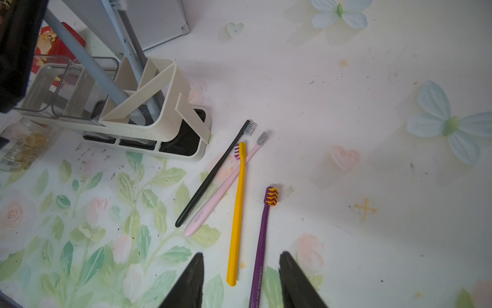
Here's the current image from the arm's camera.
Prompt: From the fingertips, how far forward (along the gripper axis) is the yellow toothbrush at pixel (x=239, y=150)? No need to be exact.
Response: 7 inches

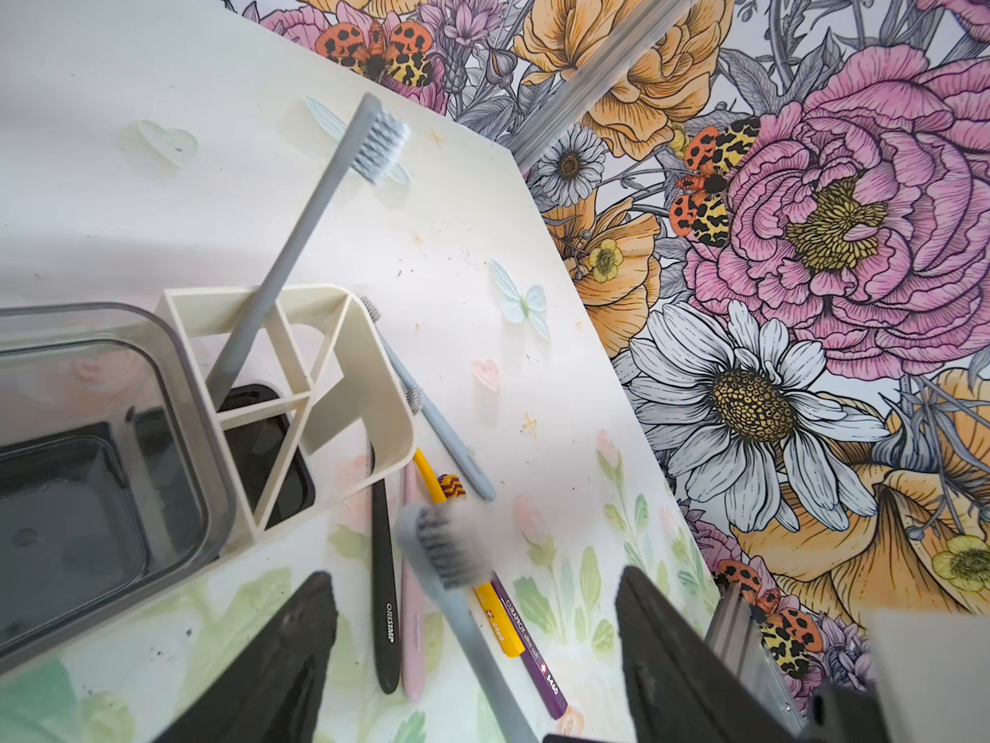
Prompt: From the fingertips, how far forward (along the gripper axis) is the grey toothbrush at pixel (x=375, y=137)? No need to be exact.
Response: 3 inches

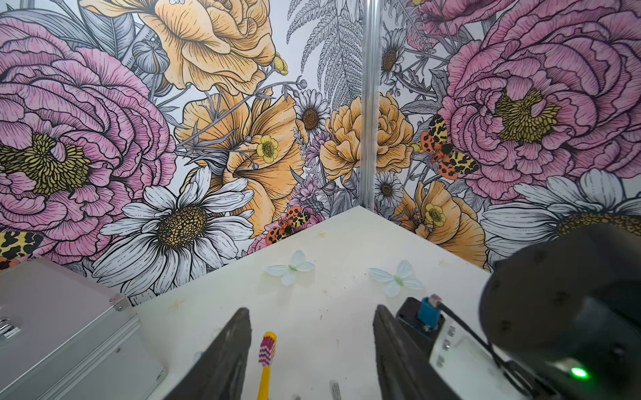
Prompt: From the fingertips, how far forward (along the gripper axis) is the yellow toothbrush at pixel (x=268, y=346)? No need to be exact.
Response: 2 inches

